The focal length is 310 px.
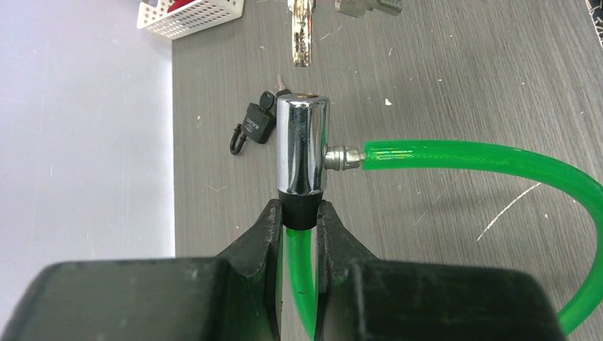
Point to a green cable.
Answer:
(483, 160)

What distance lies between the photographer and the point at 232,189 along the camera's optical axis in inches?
21.65

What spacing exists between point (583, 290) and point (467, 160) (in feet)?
0.505

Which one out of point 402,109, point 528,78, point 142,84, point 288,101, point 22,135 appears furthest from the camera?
point 142,84

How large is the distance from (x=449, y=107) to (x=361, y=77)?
12.2 centimetres

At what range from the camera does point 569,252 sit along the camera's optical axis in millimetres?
256

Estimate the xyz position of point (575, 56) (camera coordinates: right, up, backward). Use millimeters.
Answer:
(241, 102, -267)

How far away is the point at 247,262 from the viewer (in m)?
0.076

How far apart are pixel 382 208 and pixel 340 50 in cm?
22.9

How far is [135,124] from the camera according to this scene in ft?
2.200

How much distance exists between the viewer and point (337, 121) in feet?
1.379

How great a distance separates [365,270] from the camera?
37 millimetres

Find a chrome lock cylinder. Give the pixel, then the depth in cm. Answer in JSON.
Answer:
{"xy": [301, 146], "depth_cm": 12.0}

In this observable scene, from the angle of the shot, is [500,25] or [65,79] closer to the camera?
[500,25]

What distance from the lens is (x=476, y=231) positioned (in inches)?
11.89

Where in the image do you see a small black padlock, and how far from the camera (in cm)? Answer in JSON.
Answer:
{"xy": [252, 127], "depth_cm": 49.5}

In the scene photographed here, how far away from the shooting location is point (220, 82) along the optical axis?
1.992ft

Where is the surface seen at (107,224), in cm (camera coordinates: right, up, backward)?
(-37.3, -9.9, -58.5)

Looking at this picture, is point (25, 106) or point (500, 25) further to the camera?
point (25, 106)

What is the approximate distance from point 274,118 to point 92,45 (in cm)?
46.3
